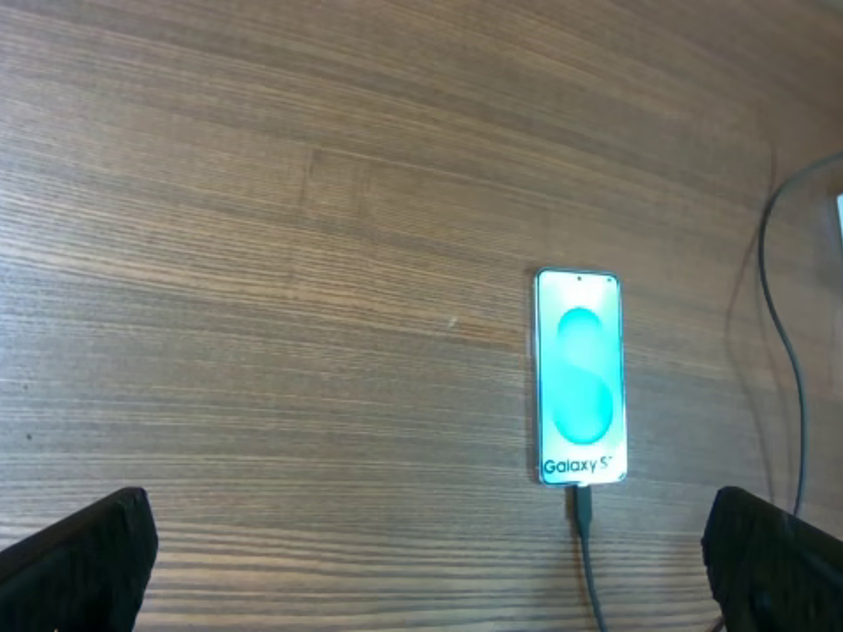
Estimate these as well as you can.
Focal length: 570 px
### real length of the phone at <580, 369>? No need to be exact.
About 145 mm.

